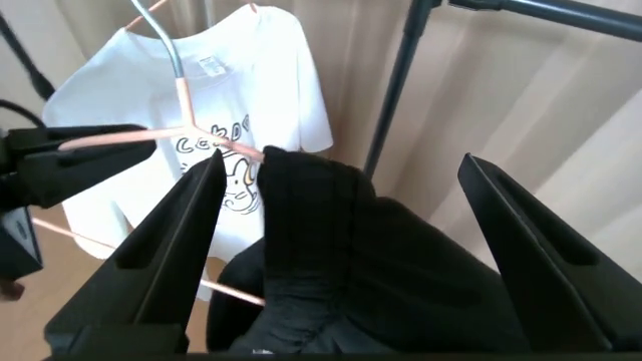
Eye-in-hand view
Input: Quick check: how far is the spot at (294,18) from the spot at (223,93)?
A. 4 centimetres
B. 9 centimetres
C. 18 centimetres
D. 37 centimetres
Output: C
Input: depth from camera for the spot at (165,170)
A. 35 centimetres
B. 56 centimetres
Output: B
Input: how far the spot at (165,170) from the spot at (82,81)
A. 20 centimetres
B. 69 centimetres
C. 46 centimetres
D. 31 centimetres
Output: A
